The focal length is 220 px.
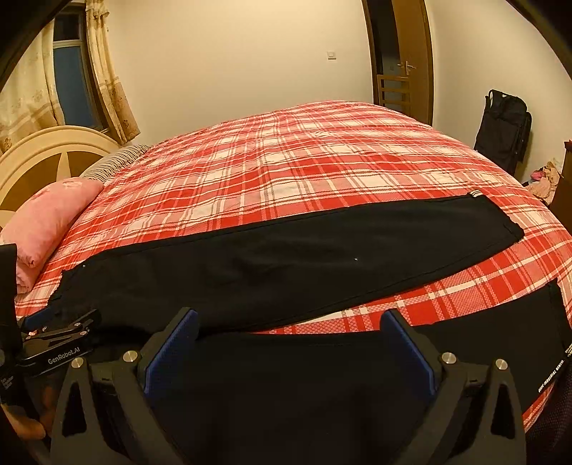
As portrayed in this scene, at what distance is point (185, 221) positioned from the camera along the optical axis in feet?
1.287

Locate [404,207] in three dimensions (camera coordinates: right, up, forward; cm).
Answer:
(19.2, 6.2, 32.4)

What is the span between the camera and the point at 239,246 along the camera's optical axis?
0.315 m

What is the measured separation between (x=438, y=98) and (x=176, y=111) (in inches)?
120.43

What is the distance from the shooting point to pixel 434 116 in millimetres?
2083

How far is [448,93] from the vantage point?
1.656 metres

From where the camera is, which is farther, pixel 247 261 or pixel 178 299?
pixel 247 261

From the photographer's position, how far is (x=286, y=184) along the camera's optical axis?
16.84 inches

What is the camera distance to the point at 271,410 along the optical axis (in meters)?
0.144

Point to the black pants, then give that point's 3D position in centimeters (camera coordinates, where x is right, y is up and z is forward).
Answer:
(293,258), at (0.6, -1.6, 28.0)

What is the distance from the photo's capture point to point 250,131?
854 millimetres

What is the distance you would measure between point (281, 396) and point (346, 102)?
154.9 centimetres

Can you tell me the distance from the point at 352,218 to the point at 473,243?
0.203 m

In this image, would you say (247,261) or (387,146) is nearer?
(247,261)

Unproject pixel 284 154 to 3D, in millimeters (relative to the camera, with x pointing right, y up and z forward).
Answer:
(-11, 245, 557)

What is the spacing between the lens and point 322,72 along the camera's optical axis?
1733 millimetres

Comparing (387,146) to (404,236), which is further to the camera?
(387,146)

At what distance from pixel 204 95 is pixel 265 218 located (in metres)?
1.884
